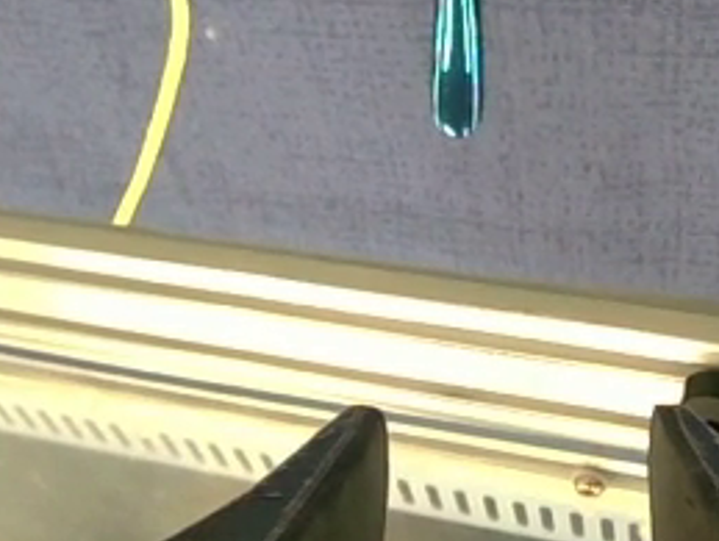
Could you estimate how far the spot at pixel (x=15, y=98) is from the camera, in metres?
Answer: 0.305 m
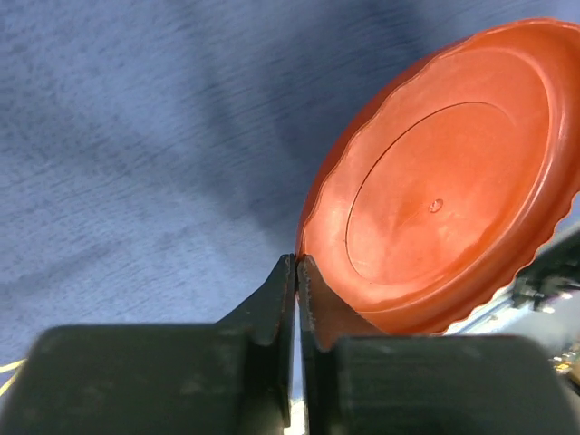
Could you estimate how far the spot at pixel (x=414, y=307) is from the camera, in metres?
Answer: 0.212 m
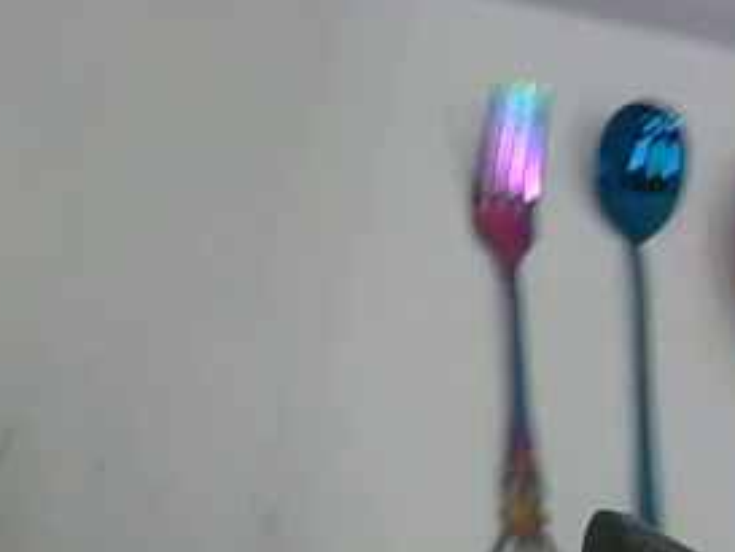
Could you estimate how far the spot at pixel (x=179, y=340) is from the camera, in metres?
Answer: 0.359 m
